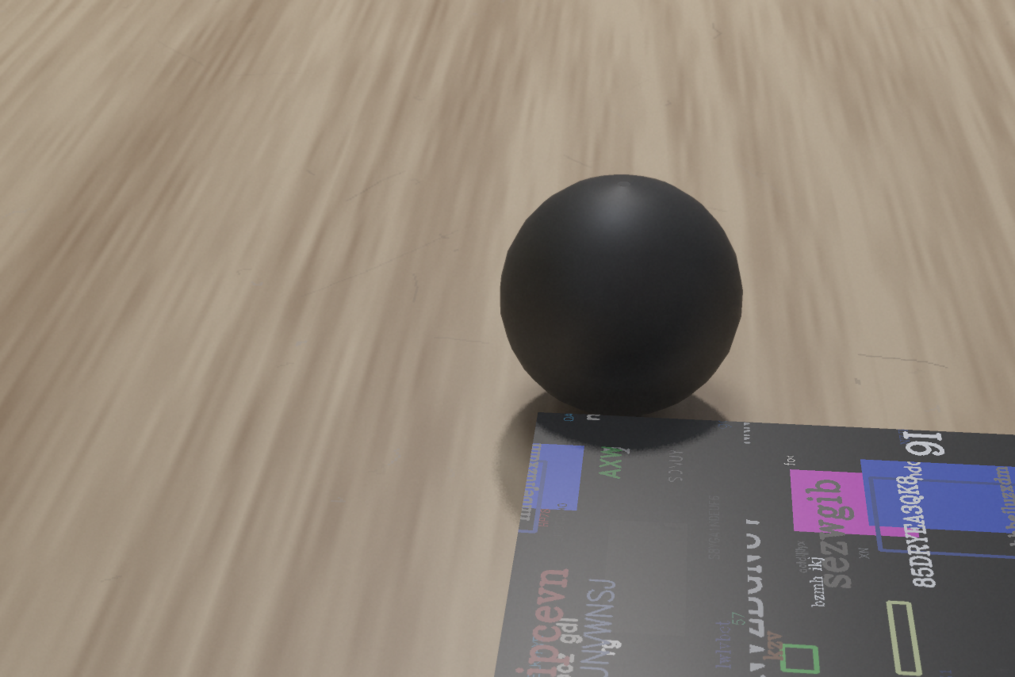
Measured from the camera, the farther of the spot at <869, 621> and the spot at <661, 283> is the spot at <661, 283>.
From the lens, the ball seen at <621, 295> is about thirty centimetres away.
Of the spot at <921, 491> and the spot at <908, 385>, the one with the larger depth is the spot at <908, 385>.
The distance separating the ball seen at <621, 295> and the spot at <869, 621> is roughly seven centimetres.
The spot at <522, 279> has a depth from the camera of thirty-one centimetres.
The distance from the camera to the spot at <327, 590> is twenty-eight centimetres.
